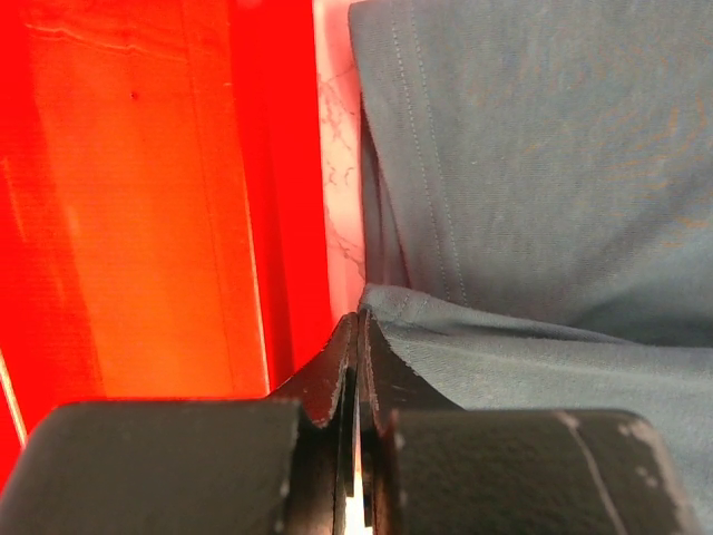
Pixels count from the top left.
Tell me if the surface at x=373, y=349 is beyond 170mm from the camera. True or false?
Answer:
False.
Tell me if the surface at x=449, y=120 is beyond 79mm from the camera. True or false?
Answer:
True.
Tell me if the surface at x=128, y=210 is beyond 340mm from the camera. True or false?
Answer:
False.
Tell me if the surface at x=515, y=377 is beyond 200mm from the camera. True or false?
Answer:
False.
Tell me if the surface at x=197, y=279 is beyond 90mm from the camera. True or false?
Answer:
True.
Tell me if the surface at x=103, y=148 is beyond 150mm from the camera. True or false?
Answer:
True.
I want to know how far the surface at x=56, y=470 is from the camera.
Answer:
31mm.
